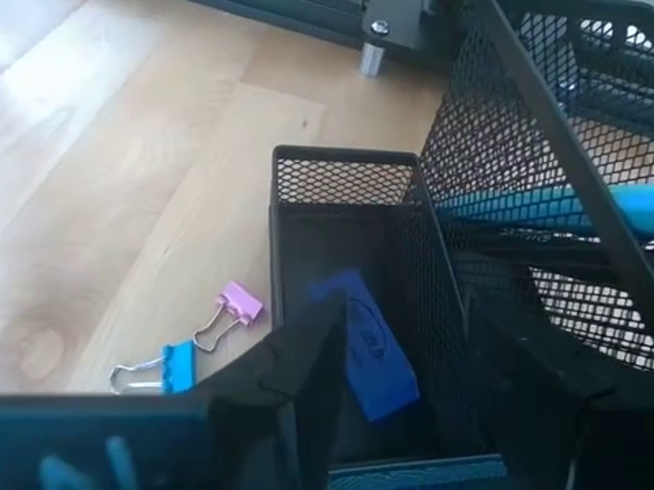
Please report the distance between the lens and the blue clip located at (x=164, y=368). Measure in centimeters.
14.0
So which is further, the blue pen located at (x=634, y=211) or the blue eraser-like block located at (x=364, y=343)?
blue eraser-like block
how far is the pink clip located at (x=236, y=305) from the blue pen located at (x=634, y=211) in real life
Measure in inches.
4.8
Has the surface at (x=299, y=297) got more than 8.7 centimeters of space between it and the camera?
Yep.
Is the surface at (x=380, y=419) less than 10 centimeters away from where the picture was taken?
Nope.
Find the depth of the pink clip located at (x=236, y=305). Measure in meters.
0.156
